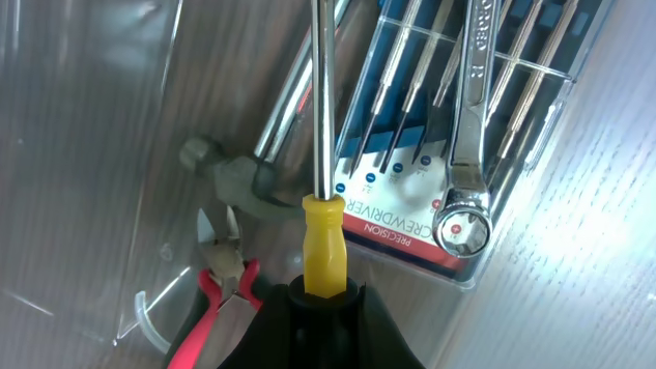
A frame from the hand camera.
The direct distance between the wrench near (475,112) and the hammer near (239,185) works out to 0.10 m.
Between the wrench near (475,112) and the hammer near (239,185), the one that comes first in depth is the wrench.
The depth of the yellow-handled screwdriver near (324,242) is 0.08 m.
